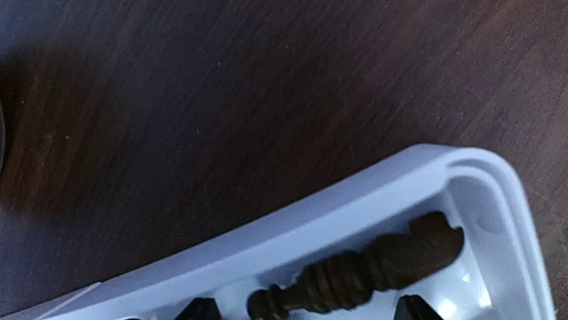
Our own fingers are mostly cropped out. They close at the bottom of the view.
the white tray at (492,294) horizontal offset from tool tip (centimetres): 6.0 right
